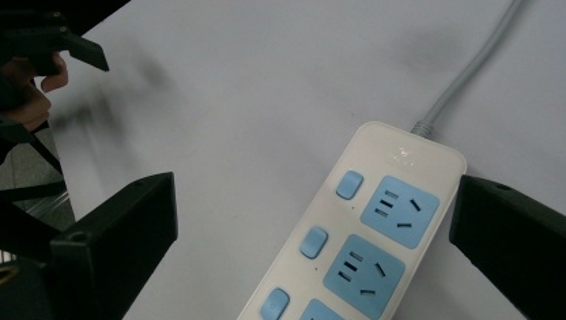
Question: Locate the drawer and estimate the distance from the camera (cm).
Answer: Can't see any drawer

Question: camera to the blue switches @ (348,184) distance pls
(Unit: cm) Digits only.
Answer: 18.5

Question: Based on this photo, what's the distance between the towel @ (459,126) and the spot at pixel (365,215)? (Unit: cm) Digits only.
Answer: No towel visible

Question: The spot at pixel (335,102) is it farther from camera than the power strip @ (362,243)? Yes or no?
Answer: Yes

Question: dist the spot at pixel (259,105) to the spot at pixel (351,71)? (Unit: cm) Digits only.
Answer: 9.0

